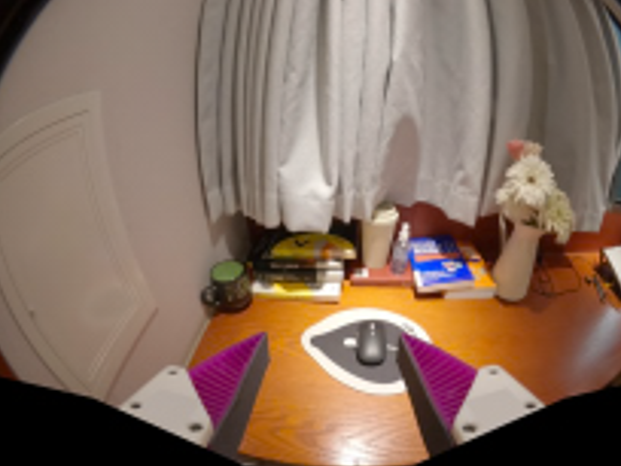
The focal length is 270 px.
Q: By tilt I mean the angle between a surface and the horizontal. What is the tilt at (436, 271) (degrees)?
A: 8
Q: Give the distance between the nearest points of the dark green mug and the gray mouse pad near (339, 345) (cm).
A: 16
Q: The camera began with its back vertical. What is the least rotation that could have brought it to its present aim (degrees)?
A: 30
